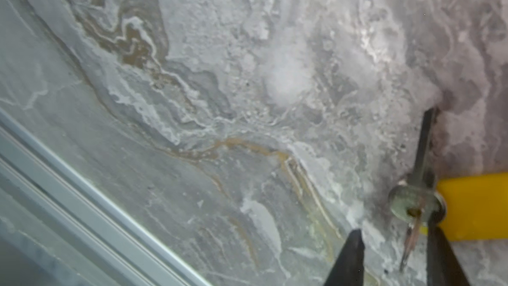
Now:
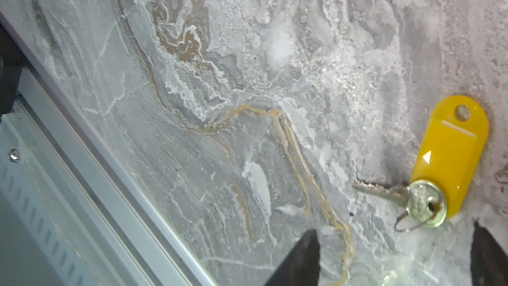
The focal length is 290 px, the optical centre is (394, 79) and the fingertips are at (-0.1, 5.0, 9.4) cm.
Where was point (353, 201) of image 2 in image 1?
[390, 261]
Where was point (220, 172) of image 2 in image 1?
[210, 202]
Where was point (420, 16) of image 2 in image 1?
out of view
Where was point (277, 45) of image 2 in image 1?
[283, 73]
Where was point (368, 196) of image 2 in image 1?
[409, 260]
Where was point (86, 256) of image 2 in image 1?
[52, 248]
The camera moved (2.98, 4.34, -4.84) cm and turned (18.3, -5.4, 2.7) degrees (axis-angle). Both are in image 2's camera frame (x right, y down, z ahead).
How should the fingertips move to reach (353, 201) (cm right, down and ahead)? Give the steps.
In image 1: (390, 261)
Lens distortion: small
Corrected for the turn = (390, 261) rotated by (-18.3, 5.4, -2.7) degrees = (435, 431)
Disparity in y = 431 - 201 = 230 px
Pixels from centre = 431 - 79 = 352 px
Depth = (focal length × move down - pixels from centre × move ahead) / disparity = (290 × 4.34 - 352 × (-4.84)) / 230 = (1258.6 - (-1703.68)) / 230 = 2962.28 / 230 = 12.9 cm
Right of the camera ≈ -1.8 cm
Down from the camera ≈ 5.1 cm
Offset = (right, down, depth) - fingertips = (-1.8, 5.1, 12.9) - (-0.1, 5.0, 9.4) = (-1.7, 0.1, 3.5) cm
Would the fingertips close on that exact spot? no
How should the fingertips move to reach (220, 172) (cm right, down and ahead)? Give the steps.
In image 1: (210, 202)
Lens distortion: small
Corrected for the turn = (210, 202) rotated by (-18.3, 5.4, -2.7) degrees = (220, 331)
Disparity in y = 331 - 172 = 159 px
Pixels from centre = 331 - 79 = 252 px
Depth = (focal length × move down - pixels from centre × move ahead) / disparity = (290 × 4.34 - 252 × (-4.84)) / 159 = (1258.6 - (-1219.68)) / 159 = 2478.28 / 159 = 15.6 cm
Right of the camera ≈ -9.4 cm
Down from the camera ≈ 4.7 cm
Offset = (right, down, depth) - fingertips = (-9.4, 4.7, 15.6) - (-0.1, 5.0, 9.4) = (-9.3, -0.3, 6.2) cm
Would the fingertips close on that exact spot? no
